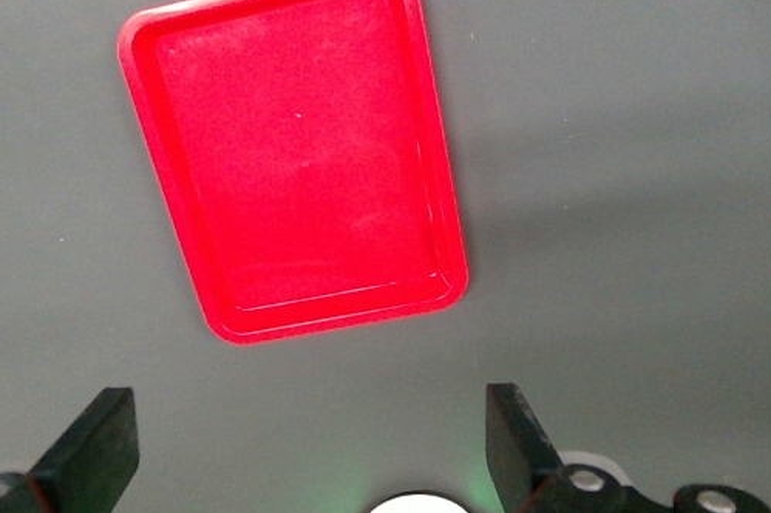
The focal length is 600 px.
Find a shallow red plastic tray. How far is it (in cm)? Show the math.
Pixel: (286, 99)
Edge pixels: (165, 190), (441, 123)
Size in the image = √((441 - 165)² + (190 - 123)²) = 284 px
Physical size ≈ 26.4 cm
Distance from the camera = focal length × physical size / size in the image = 600 × 26.4 / 284 = 55.8 cm
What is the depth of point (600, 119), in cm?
55.2
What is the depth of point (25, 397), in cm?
67.2
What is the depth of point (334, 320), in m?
0.60
